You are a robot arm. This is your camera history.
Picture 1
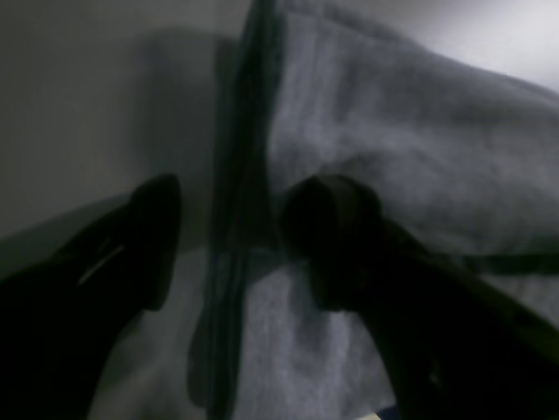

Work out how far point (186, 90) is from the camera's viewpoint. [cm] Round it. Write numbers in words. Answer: Twelve centimetres.
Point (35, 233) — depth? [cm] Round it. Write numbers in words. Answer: Ten centimetres.
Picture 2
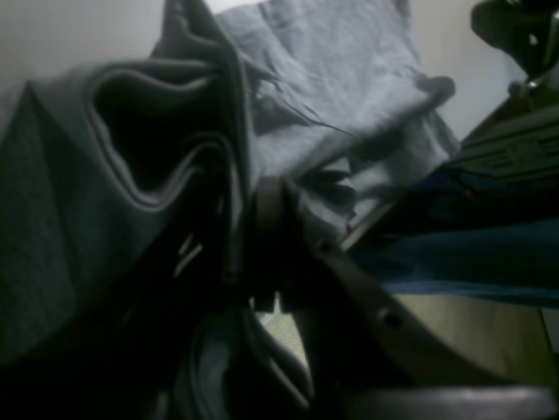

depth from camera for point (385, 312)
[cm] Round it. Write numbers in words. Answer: Seven centimetres.
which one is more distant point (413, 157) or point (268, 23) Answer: Point (413, 157).
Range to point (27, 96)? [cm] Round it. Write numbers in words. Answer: Fourteen centimetres.
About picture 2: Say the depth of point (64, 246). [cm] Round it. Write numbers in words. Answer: Fourteen centimetres.
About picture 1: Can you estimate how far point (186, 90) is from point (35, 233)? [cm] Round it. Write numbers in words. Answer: Eight centimetres.
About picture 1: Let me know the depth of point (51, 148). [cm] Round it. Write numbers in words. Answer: Eleven centimetres.
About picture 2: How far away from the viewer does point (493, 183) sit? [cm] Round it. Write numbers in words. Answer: Eighty-one centimetres.
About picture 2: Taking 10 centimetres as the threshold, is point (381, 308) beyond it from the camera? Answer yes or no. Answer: No.
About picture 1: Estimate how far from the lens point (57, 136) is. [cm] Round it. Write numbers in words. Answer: Eleven centimetres.
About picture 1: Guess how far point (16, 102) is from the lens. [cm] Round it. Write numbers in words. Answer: Ten centimetres.
